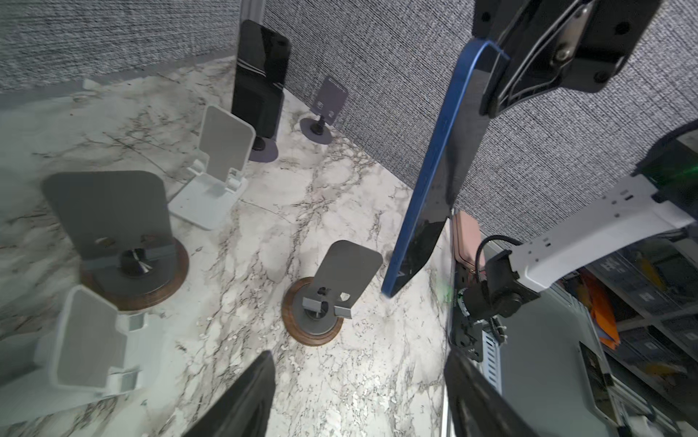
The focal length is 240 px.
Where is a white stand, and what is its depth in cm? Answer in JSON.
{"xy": [204, 201], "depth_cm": 35.8}
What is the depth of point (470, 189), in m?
0.711
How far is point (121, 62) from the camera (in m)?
0.432
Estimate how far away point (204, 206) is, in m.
0.354
